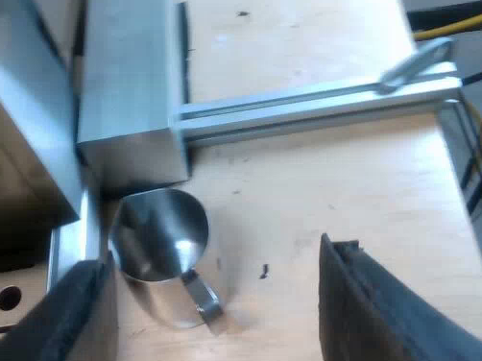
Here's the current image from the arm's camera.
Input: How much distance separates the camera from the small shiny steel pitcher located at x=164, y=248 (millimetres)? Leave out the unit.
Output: 443
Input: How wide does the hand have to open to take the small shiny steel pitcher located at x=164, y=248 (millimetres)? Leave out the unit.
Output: 66
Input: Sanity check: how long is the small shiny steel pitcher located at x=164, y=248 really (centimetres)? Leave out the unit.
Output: 10.8
